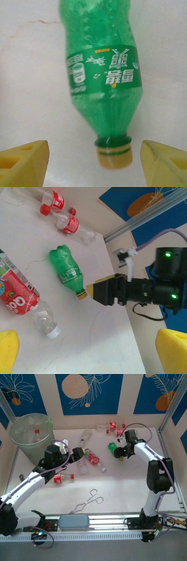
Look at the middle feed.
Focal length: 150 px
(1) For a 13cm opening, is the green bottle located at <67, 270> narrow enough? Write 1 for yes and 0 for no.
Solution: 1
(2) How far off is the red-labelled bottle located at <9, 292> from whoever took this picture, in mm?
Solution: approximately 266mm
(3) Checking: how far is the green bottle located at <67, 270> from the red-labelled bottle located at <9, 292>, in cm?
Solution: approximately 17.8cm
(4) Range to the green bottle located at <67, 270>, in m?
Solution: approximately 0.415m
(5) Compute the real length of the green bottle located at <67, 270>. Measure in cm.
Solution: approximately 14.6cm
